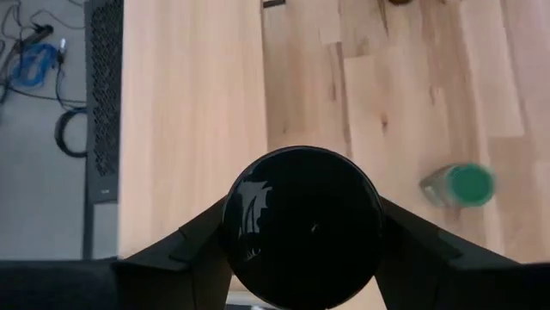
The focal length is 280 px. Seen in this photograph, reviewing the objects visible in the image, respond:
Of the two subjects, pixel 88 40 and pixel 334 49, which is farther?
pixel 88 40

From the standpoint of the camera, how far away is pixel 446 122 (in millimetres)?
393

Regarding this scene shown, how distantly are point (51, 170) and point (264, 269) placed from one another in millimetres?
1903

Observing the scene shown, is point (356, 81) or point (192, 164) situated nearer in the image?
point (192, 164)

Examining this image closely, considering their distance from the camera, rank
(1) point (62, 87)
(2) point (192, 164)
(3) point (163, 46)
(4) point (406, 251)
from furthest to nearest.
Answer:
(1) point (62, 87)
(3) point (163, 46)
(2) point (192, 164)
(4) point (406, 251)

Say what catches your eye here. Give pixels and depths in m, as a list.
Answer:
- dark lid (302, 226): 0.078 m

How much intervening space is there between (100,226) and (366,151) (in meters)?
1.462

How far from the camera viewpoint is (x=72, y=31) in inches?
63.39

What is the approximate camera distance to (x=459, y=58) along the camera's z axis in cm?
39.8

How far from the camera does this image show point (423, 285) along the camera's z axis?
0.066 m

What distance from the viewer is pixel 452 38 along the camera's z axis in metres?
0.404

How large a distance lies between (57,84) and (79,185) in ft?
2.045

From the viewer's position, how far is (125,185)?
0.343 metres

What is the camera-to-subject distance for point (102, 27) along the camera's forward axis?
78.1cm

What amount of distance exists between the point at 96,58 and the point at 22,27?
1.542m

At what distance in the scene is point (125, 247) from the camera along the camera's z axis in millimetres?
331

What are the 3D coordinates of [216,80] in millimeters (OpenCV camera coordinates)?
(-72, -91, 329)

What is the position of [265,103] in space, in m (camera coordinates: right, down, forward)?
(-0.013, -0.060, 0.310)
